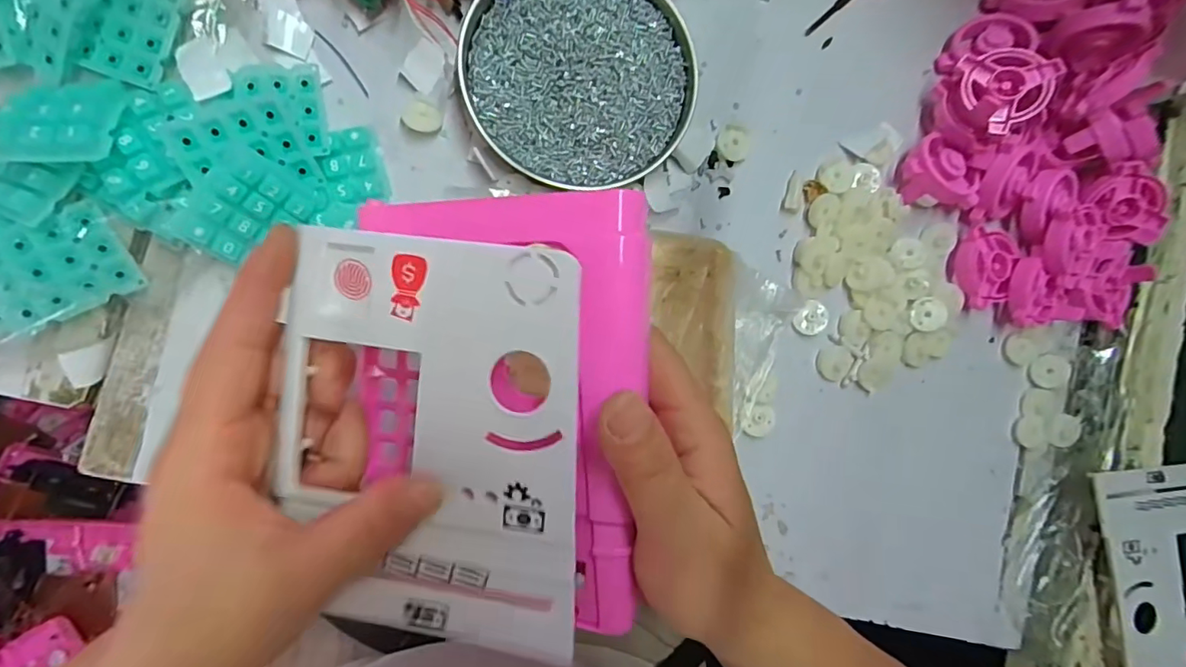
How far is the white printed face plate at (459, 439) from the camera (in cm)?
19.1
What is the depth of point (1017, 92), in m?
0.327
